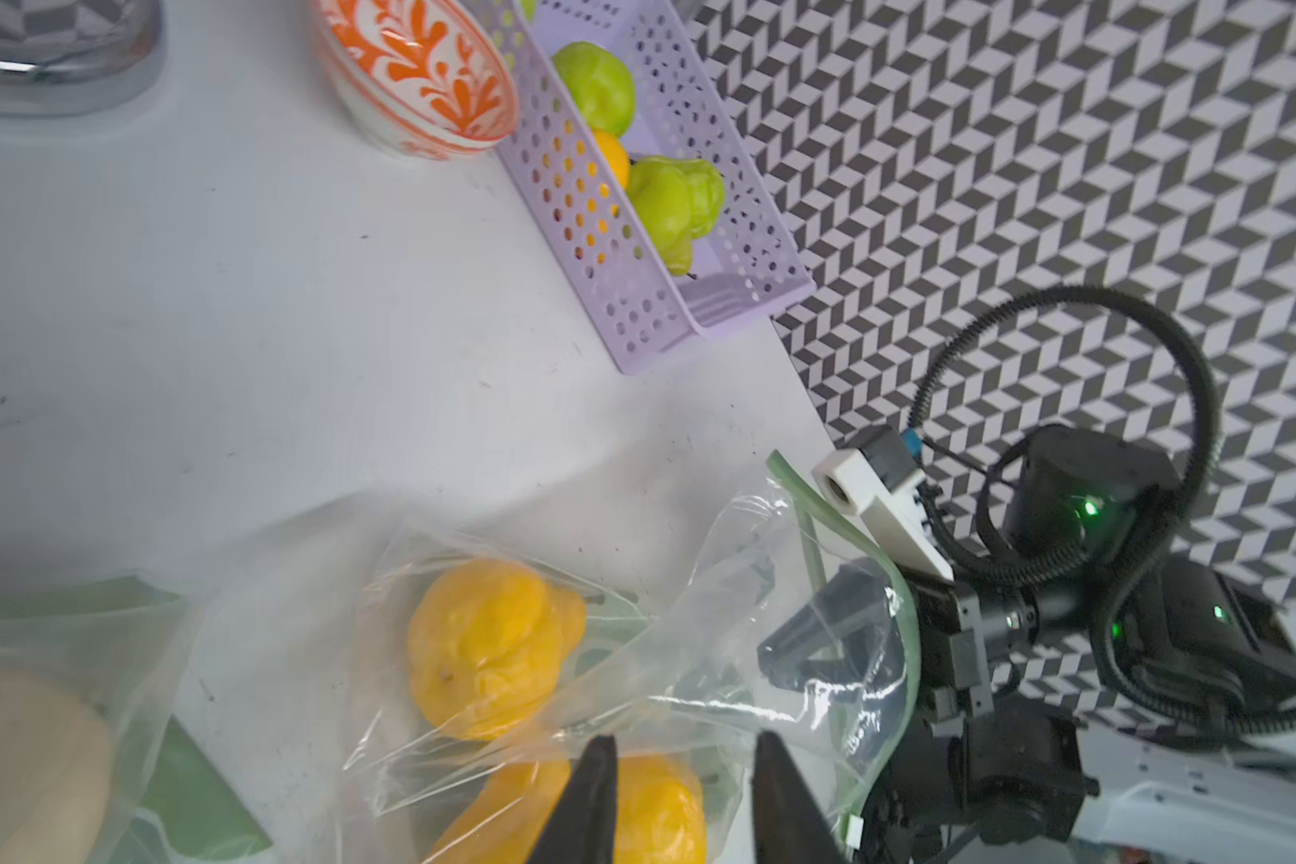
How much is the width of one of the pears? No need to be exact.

Just about 7 cm.

